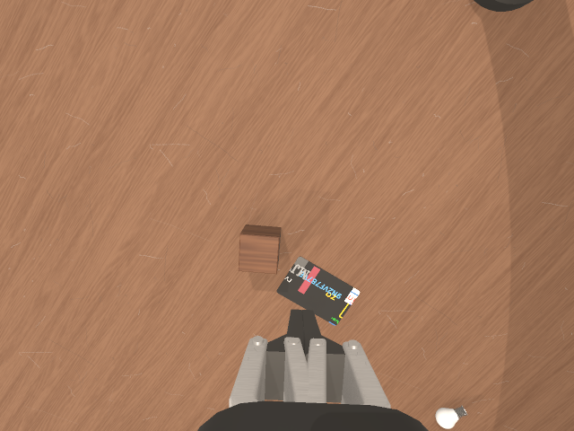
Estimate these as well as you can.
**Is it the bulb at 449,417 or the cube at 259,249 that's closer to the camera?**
The cube is nearer.

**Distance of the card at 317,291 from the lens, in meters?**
Around 0.379 m.

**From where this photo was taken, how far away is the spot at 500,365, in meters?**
It's about 0.397 m away.

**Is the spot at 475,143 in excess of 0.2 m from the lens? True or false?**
true

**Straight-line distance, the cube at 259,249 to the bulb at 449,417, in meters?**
Best guess: 0.321 m.

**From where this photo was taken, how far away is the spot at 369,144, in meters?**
About 0.341 m from the camera.

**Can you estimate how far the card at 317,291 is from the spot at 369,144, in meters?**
The distance is about 0.179 m.

